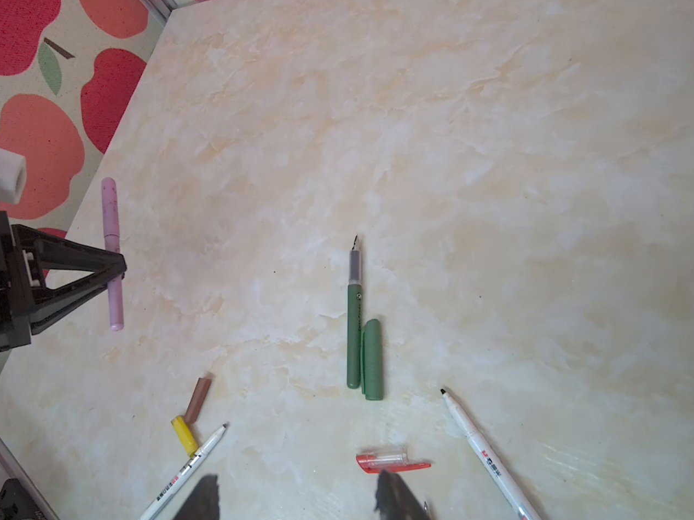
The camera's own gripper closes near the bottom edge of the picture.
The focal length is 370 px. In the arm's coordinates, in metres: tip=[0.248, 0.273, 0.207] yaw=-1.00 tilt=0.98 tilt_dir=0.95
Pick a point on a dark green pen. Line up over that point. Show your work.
Dark green pen: pixel (355, 250)
Going straight down, the gripper lands at: (432, 466)
Gap right in the image ≈ -0.039 m
Gap up in the image ≈ 0.160 m
Image right, in the arm's axes = (cos(yaw), sin(yaw)) = (cos(-1.00), sin(-1.00)) = (0.540, -0.841)
Image up, in the arm's axes = (-sin(yaw), cos(yaw)) = (0.841, 0.540)
Move = gap right * image right + gap up * image up = -0.039 * (0.540, -0.841) + 0.160 * (0.841, 0.540) = (0.113, 0.119) m
New position = tip + move = (0.248, 0.273) + (0.113, 0.119) = (0.361, 0.392) m
Distance to move = sqrt(0.113^2 + 0.119^2) = 0.164 m
Lined up before moving (within 0.02 m)? 0.164 >= 0.02, so no
